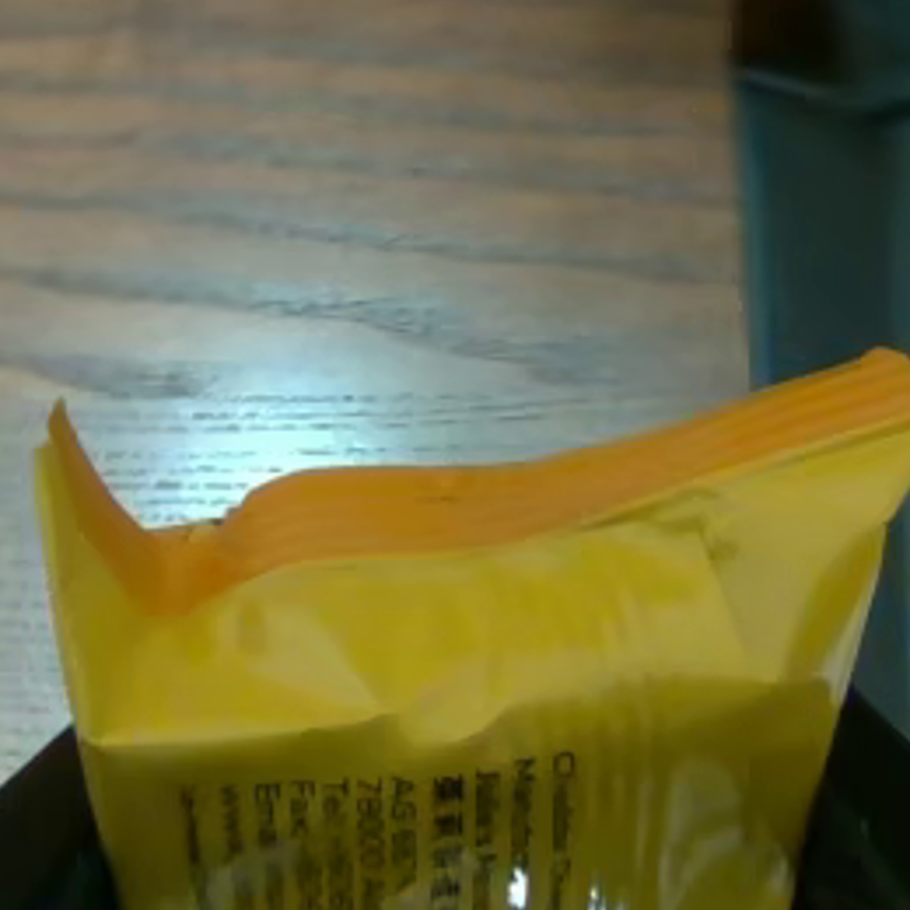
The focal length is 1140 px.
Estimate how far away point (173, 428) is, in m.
0.223
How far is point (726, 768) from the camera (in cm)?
7.1
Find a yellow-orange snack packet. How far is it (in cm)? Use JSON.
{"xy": [456, 684], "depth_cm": 6.8}
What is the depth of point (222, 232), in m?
0.213
